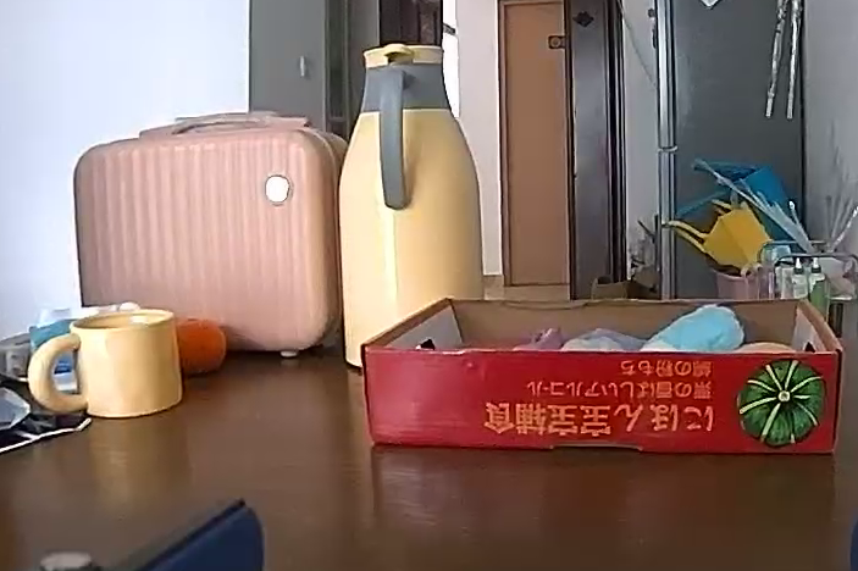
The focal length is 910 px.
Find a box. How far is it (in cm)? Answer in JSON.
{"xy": [446, 375], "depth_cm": 61.4}
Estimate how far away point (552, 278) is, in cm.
553.6
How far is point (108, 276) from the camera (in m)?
0.91
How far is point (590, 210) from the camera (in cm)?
520.1
